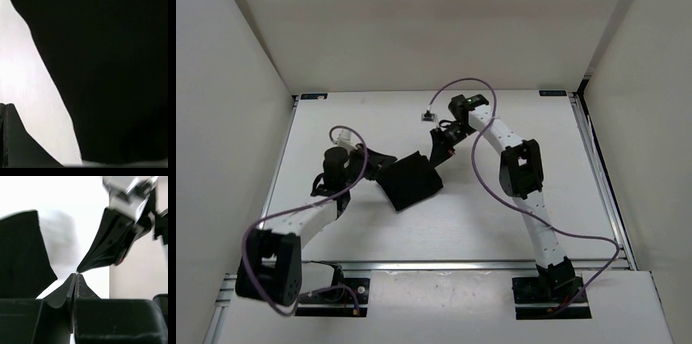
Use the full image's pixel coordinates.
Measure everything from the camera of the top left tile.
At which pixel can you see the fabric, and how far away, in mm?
(146, 0), 185 mm

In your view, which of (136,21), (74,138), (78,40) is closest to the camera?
(136,21)

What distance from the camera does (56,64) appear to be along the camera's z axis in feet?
0.782

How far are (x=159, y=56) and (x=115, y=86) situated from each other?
0.035m

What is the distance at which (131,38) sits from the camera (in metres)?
0.194

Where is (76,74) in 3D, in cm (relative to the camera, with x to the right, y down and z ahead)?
(-0.6, -0.7, 22.5)

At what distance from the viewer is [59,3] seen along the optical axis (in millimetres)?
231

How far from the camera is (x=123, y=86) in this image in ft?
0.655

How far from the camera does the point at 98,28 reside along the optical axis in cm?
20.9

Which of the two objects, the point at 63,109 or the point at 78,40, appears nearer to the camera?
the point at 78,40

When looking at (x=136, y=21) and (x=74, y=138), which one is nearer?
(x=136, y=21)

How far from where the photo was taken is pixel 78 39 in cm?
22.2

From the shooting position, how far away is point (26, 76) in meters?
0.295

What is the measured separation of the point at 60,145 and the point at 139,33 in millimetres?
121

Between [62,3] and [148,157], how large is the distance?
119 mm

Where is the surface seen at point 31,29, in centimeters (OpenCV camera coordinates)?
(-4.3, -4.5, 25.3)

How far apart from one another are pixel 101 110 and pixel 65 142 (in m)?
0.063

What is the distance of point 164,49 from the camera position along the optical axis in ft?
0.593
